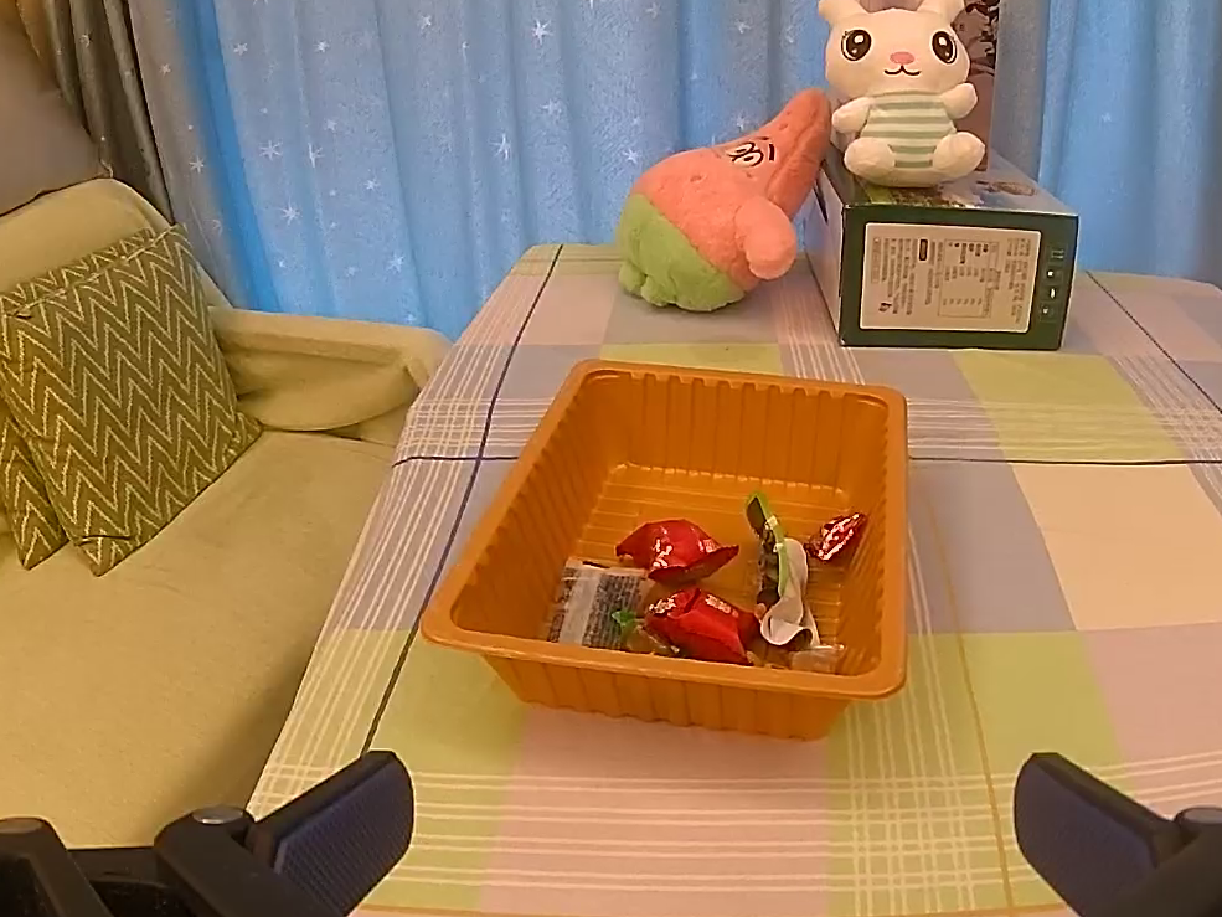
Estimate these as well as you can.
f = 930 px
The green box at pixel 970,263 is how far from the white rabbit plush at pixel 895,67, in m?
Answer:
I get 0.18 metres.
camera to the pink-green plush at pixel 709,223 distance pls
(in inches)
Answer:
Roughly 30 inches from the viewpoint.
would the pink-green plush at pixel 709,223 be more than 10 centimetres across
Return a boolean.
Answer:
true
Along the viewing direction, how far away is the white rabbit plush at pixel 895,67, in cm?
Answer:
68 centimetres or so.
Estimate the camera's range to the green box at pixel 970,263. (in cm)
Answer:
The green box at pixel 970,263 sits about 73 centimetres away.
